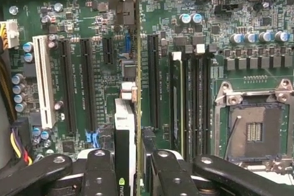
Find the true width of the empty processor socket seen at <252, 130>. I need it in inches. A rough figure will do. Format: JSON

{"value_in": 2}

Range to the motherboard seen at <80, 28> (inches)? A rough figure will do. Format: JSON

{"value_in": 9}

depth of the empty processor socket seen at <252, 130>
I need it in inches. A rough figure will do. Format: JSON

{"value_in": 9}

